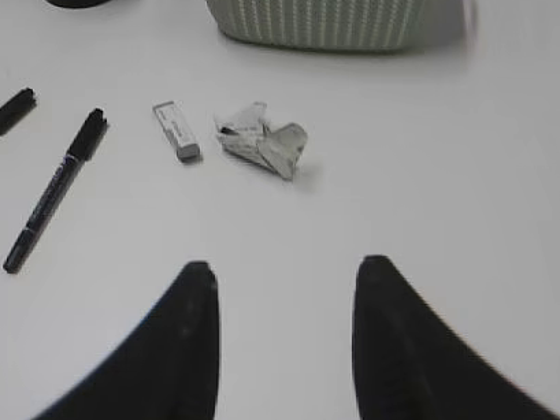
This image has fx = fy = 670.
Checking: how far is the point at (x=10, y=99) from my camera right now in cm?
49.5 cm
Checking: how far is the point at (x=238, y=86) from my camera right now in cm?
51.9 cm
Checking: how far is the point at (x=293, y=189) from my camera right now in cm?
45.7 cm
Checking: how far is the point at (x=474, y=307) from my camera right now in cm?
40.3 cm
